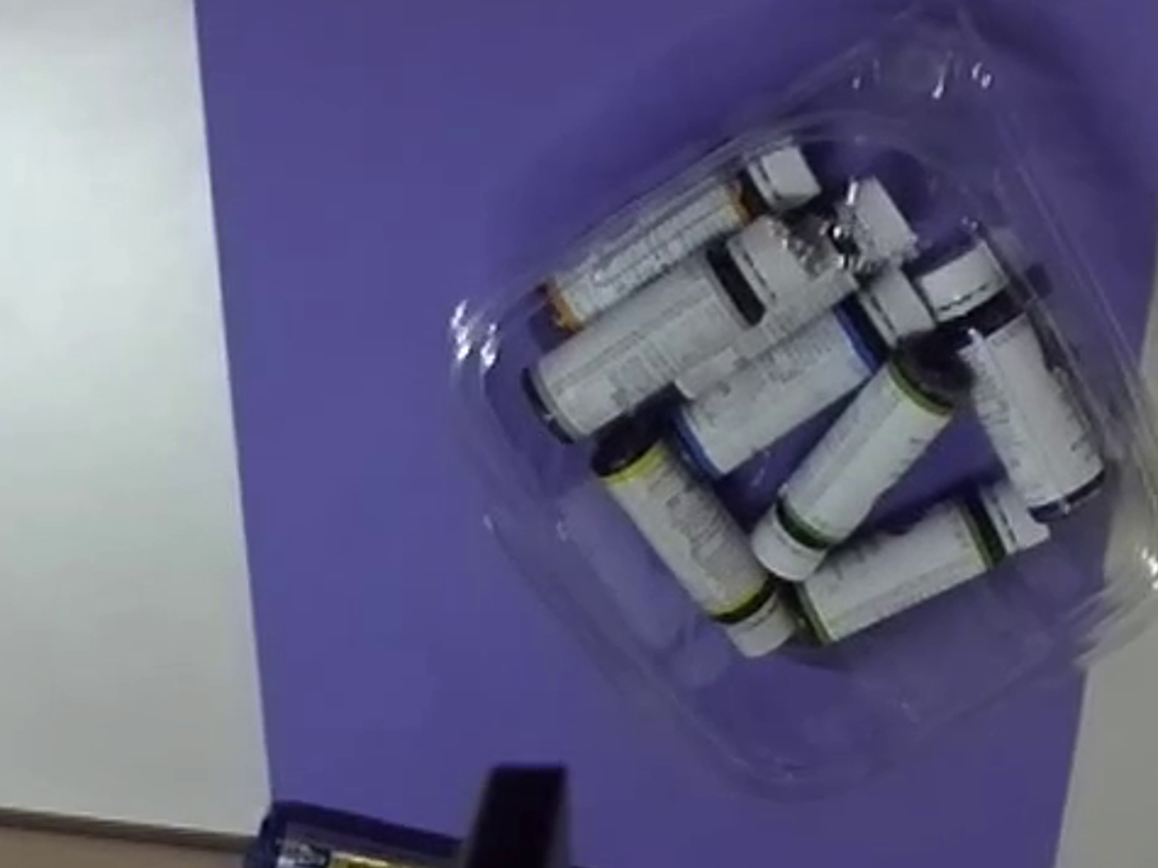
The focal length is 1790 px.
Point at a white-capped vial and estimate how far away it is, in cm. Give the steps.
Pixel: (774, 184)
Opposite edges: (548, 306), (806, 163)
Size in the image = sqrt((806 - 548)**2 + (306 - 163)**2) = 295 px
Real size ~ 7.7 cm
Depth = focal length * real size / size in the image = 1790 * 7.7 / 295 = 46.7 cm
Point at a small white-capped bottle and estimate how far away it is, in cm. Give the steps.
Pixel: (915, 562)
Opposite edges: (801, 614), (1026, 508)
Size in the image = sqrt((1026 - 801)**2 + (614 - 508)**2) = 249 px
Real size ~ 7.2 cm
Depth = focal length * real size / size in the image = 1790 * 7.2 / 249 = 51.8 cm
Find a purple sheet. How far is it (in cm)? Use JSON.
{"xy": [449, 98], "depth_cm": 46.5}
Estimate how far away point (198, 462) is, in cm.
50.8
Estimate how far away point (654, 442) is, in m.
0.494
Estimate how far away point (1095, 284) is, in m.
0.511
